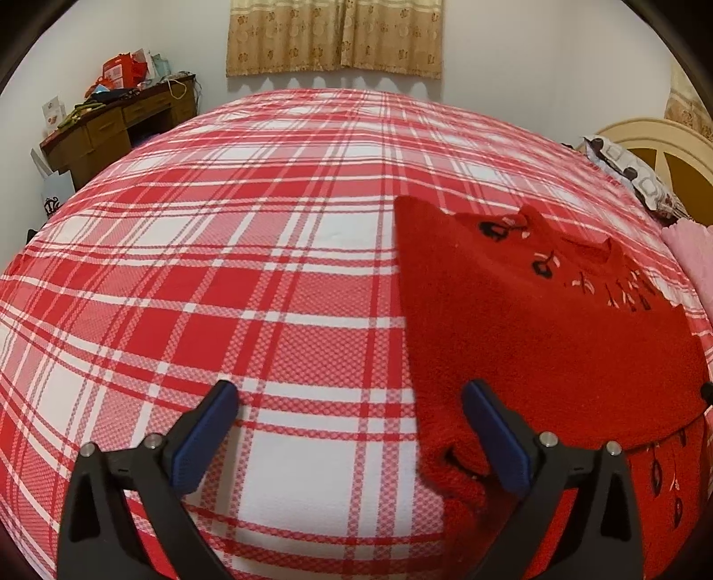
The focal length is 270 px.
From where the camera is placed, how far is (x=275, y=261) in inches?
5.94

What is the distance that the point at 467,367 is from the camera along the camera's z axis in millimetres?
106

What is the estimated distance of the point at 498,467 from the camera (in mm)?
66

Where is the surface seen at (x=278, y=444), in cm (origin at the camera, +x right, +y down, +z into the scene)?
(-2.6, 5.2, 8.9)

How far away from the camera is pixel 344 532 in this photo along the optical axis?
0.224 ft

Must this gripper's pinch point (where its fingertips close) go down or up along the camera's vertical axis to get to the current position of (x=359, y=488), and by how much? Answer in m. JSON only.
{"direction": "down", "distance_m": 0.029}

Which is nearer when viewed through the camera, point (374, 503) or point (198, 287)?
point (374, 503)

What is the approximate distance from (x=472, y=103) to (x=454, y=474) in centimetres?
190.5

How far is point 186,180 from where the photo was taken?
22.0cm

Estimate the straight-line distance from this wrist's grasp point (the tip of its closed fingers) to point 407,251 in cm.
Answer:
7.3

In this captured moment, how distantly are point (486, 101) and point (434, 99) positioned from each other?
0.347m

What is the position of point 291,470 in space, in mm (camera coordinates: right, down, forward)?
(-21, 59, 83)

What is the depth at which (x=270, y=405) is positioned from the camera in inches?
3.89

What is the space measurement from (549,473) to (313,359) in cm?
9.7

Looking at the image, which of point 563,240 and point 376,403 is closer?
point 376,403

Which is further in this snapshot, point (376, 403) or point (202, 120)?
point (202, 120)

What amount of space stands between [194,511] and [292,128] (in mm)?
426

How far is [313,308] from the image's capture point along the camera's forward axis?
0.131m

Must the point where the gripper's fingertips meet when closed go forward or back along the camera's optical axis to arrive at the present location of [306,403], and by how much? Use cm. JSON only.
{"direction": "back", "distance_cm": 3.1}

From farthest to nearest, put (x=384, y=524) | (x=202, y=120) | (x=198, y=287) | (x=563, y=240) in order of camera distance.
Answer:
(x=202, y=120) → (x=563, y=240) → (x=198, y=287) → (x=384, y=524)

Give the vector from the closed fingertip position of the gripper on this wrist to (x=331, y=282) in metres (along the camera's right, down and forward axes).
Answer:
(-0.009, -0.046, 0.011)

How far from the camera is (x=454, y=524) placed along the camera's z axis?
0.222ft

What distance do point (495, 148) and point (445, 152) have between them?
156 millimetres

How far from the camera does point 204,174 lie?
22.7 centimetres

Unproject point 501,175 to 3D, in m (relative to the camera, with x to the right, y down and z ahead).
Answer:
(0.186, -0.156, 0.267)

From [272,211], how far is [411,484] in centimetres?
18.4

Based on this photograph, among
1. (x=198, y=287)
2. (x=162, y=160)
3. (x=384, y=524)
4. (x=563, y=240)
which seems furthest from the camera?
(x=162, y=160)
